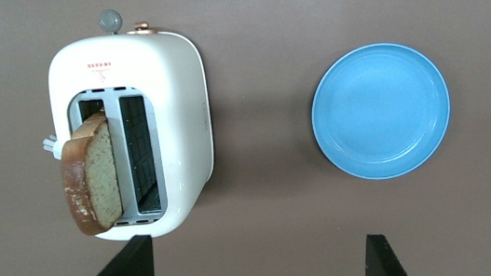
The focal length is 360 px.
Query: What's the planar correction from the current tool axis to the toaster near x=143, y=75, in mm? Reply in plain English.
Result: Move the gripper 130 mm to the left and 74 mm up.
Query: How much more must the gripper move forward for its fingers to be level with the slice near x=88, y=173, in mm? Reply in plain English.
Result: The slice near x=88, y=173 is 157 mm ahead.
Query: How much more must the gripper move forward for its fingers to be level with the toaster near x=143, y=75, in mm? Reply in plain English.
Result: The toaster near x=143, y=75 is 202 mm ahead.
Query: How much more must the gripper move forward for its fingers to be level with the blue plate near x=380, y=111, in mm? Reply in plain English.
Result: The blue plate near x=380, y=111 is 372 mm ahead.
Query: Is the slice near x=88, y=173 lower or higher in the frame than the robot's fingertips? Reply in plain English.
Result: The slice near x=88, y=173 is higher in the frame.
